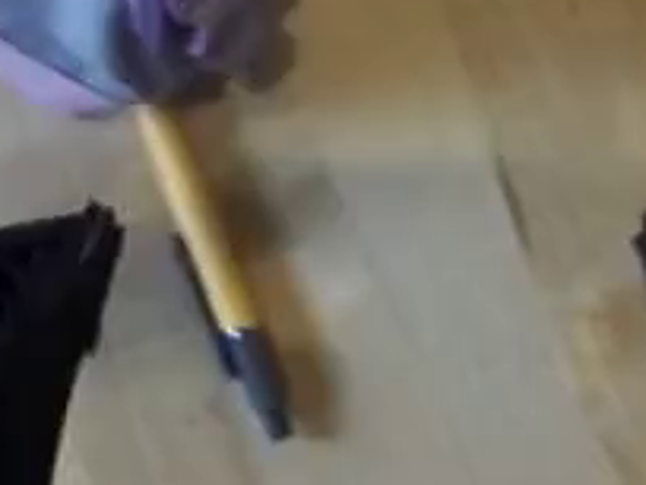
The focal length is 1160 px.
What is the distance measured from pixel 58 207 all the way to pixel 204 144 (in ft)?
0.14

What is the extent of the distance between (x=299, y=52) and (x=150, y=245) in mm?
68

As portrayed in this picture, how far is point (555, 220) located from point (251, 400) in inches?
3.87

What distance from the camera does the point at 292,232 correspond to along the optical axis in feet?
1.06

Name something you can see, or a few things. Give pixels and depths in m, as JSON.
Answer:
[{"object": "thin tan-yellow pen", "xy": [207, 267], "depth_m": 0.318}]

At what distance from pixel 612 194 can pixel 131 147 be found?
13.6 centimetres

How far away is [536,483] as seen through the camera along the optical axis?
32.9 centimetres

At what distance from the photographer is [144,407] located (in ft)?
1.07

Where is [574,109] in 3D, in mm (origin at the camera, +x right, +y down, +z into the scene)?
(71, -38, 323)

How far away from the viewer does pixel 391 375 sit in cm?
32.7

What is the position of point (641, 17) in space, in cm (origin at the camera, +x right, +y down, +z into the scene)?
(9.0, -6.4, 32.2)

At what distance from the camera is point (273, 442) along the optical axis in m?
0.32

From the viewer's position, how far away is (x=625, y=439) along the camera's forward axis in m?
0.33

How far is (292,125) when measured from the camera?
0.32 meters

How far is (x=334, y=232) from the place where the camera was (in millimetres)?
325
